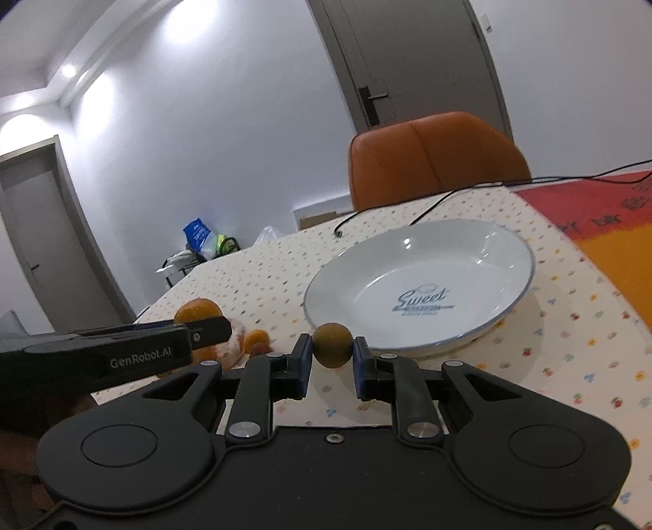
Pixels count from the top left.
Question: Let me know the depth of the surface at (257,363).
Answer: The surface at (257,363) sits 0.09 m from the camera.

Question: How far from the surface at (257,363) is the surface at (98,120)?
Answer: The surface at (98,120) and the surface at (257,363) sit about 2.90 m from each other.

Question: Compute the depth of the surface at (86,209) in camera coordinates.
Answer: The distance between the lens and the surface at (86,209) is 2.05 m.

